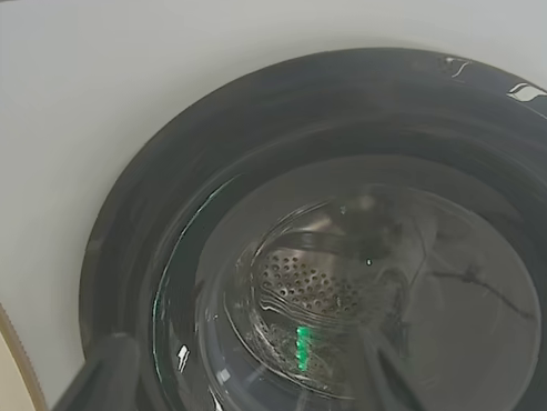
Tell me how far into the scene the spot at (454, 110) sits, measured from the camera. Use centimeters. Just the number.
38
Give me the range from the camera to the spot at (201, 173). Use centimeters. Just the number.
41
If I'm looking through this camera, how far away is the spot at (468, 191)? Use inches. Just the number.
17
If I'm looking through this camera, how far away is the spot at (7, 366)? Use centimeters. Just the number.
50
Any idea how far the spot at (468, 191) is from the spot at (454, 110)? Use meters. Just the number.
0.07
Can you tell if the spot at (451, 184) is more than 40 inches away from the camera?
no
